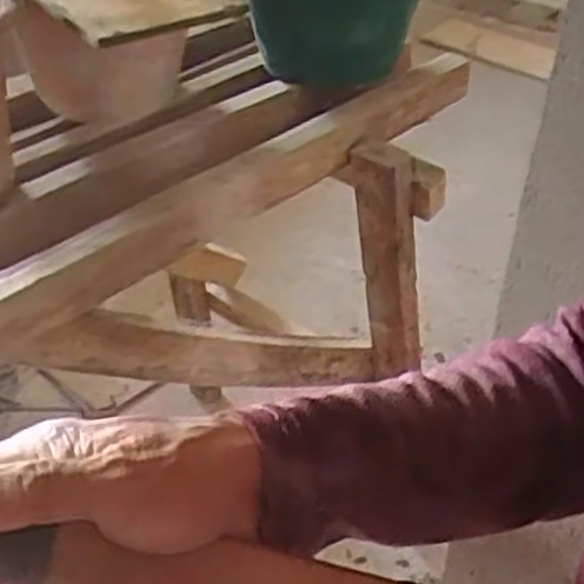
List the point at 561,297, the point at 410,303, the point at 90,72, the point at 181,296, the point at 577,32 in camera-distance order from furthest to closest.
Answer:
the point at 181,296 → the point at 410,303 → the point at 90,72 → the point at 561,297 → the point at 577,32

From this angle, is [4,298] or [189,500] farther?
[4,298]

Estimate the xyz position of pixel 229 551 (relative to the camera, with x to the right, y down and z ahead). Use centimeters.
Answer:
(-2.4, 10.1, 34.8)

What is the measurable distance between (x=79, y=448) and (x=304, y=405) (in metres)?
0.09

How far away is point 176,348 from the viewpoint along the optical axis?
0.94 meters

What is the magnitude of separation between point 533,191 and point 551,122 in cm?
5.5

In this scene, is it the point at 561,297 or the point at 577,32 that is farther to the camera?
the point at 561,297

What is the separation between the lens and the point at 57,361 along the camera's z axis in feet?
2.74

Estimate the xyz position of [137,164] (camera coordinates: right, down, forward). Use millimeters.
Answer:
(-155, -128, 896)

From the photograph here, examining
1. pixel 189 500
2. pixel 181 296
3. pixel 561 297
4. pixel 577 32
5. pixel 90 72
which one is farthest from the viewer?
pixel 181 296

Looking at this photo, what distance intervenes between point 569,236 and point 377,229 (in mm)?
430

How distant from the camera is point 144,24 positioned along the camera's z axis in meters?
0.71

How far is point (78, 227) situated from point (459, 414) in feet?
1.84

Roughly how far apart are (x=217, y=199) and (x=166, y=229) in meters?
0.08

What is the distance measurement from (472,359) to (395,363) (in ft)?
2.52

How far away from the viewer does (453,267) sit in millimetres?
2082

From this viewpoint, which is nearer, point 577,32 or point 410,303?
point 577,32

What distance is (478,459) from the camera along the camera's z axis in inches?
15.35

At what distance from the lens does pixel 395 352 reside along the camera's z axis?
3.859ft

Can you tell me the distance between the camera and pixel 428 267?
2.08 meters

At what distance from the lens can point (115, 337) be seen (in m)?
0.88

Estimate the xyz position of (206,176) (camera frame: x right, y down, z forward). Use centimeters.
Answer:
(-8.3, -11.3, 86.7)

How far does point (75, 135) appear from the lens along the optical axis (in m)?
0.90
